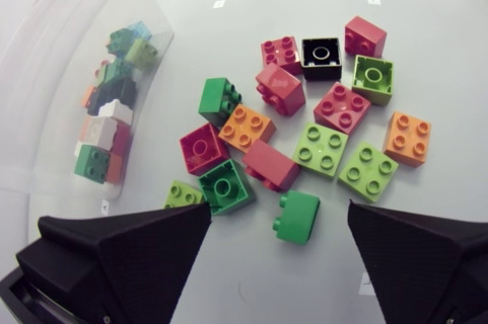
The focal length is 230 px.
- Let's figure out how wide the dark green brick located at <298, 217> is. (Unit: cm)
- approx. 2.1 cm
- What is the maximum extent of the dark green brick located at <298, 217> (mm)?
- approx. 32 mm
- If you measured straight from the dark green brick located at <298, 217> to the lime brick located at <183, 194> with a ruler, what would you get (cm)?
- approx. 9.4 cm
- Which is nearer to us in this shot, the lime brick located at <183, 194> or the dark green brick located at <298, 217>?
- the dark green brick
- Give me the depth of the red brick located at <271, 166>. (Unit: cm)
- approx. 14.8 cm
